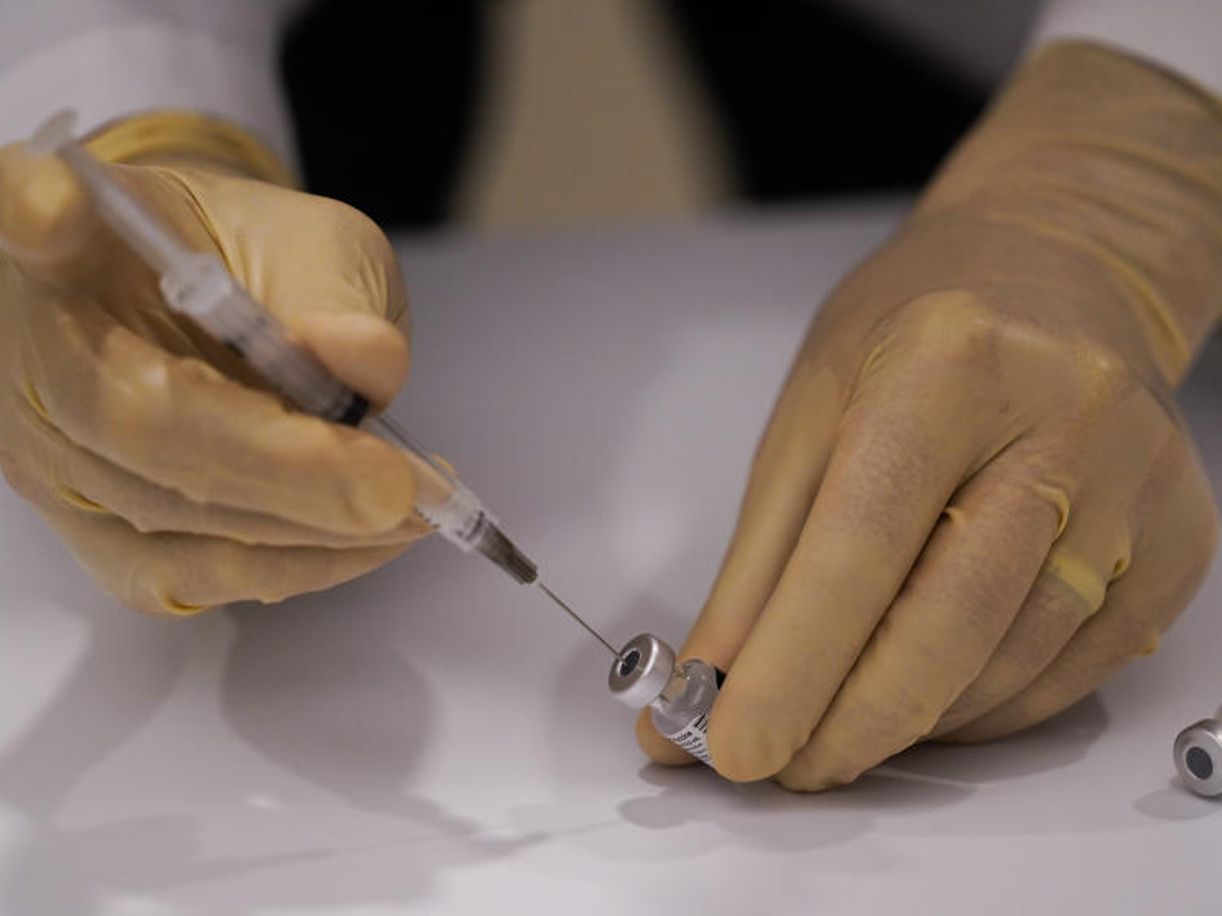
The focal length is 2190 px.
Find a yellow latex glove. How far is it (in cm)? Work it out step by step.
Position in the image: (994, 433)
Endpoints: (783, 781), (1198, 91)
Size in pixels = sqrt((1198 - 783)**2 + (781 - 91)**2) = 805 px
Real size ~ 15.5 cm
Depth = focal length * real size / size in pixels = 2190 * 15.5 / 805 = 42.2 cm
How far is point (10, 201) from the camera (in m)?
0.360
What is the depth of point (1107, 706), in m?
0.437
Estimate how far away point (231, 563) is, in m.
0.398
